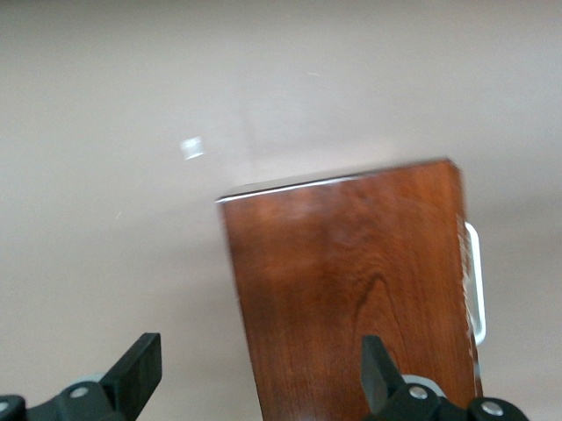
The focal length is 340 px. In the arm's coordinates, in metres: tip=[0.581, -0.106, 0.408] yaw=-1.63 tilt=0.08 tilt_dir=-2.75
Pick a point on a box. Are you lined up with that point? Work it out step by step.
Box: pixel (350, 298)
Going straight down, the gripper lands at: (267, 242)
Gap right in the image ~ 0.091 m
Gap up in the image ~ -0.067 m
Image right, in the arm's axes = (cos(yaw), sin(yaw)) = (cos(-1.63), sin(-1.63)) = (-0.059, -0.998)
Image up, in the arm's axes = (-sin(yaw), cos(yaw)) = (0.998, -0.059)
Move = gap right * image right + gap up * image up = 0.091 * (-0.059, -0.998) + (-0.067) * (0.998, -0.059) = (-0.072, -0.087) m
Goal = tip + move = (0.581, -0.106) + (-0.072, -0.087) = (0.509, -0.193) m
Length of the move = sqrt((-0.072)**2 + (-0.087)**2) = 0.113 m
Lined up (within 0.02 m)? 0.113 >= 0.02, so no
